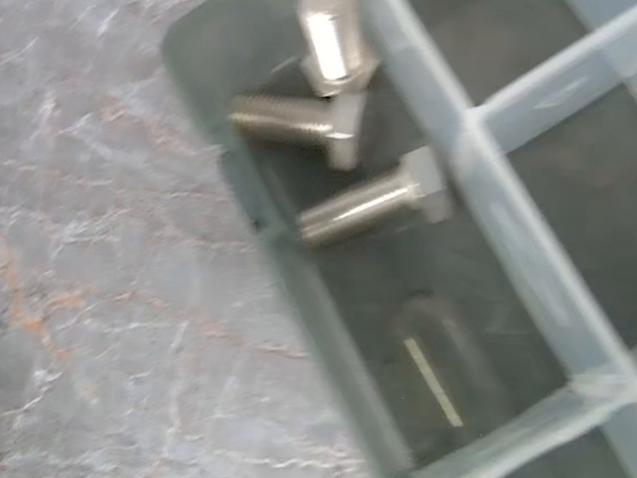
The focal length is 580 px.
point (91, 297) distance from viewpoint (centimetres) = 22.0
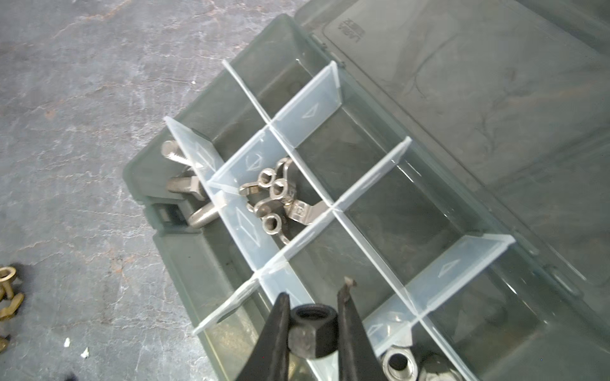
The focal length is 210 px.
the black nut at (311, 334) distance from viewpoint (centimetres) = 6.9
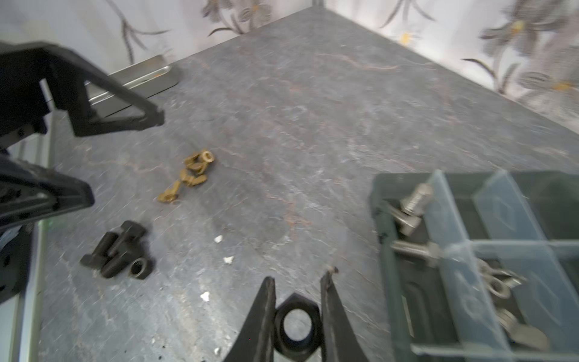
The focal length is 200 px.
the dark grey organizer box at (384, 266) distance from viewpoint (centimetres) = 21.6
